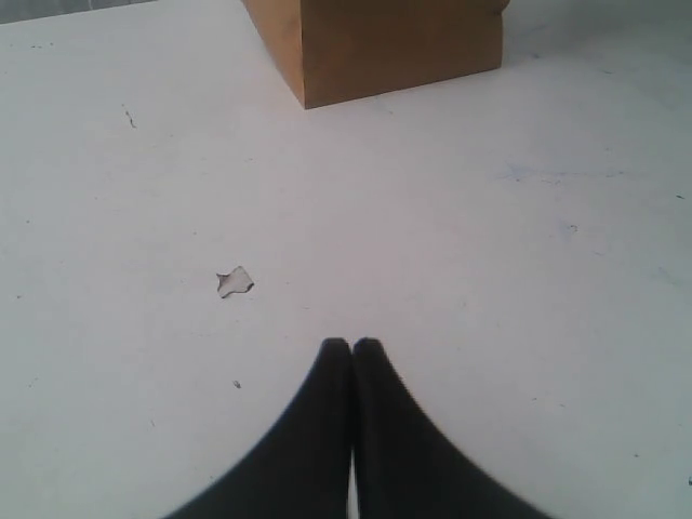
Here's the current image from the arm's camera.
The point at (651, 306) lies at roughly 303 millimeters from the camera.
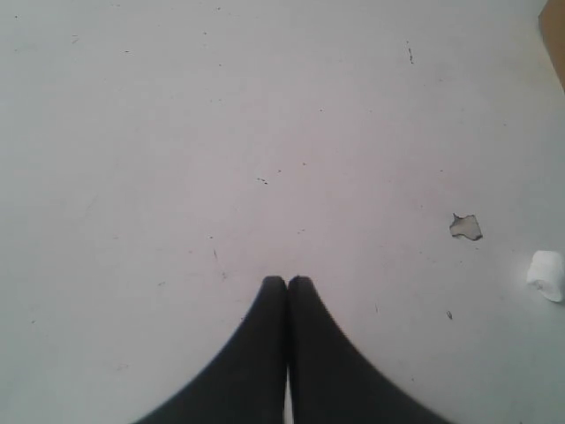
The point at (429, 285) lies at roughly 264 millimeters from the camera.
